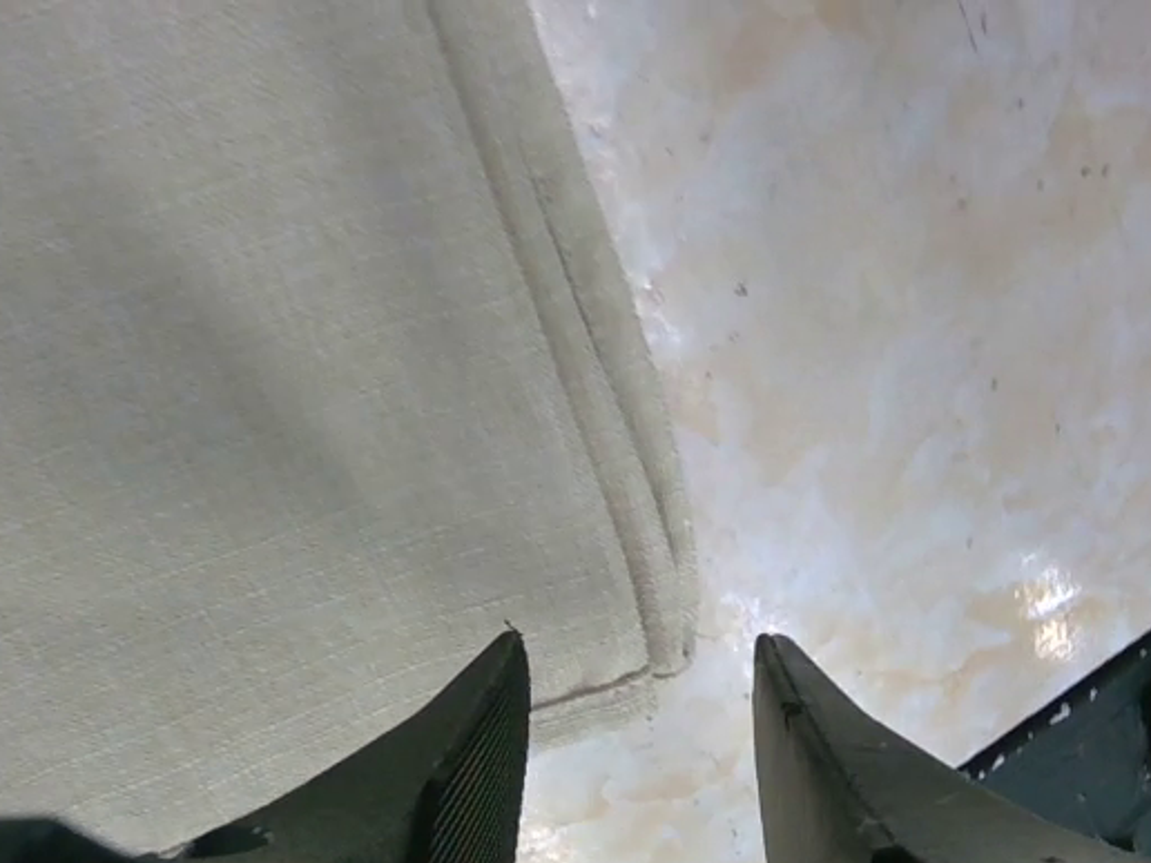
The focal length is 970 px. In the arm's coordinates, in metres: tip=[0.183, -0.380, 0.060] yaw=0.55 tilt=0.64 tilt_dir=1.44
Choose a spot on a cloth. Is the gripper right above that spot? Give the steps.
Cloth: at (177, 418)
Spot straight below the gripper: (541, 554)
Gap right in the image ≈ -0.060 m
Gap up in the image ≈ 0.034 m
Image right, in the arm's axes = (cos(yaw), sin(yaw)) = (cos(0.55), sin(0.55)) = (0.853, 0.523)
Image up, in the arm's axes = (-sin(yaw), cos(yaw)) = (-0.523, 0.853)
Move = gap right × image right + gap up × image up = -0.060 × (0.853, 0.523) + 0.034 × (-0.523, 0.853) = (-0.069, -0.002) m
New position = tip + move = (0.183, -0.380) + (-0.069, -0.002) = (0.114, -0.382) m
Length of the move = √((-0.069)² + (-0.002)²) = 0.069 m
Lined up (within 0.02 m)? 0.069 ≥ 0.02, so no
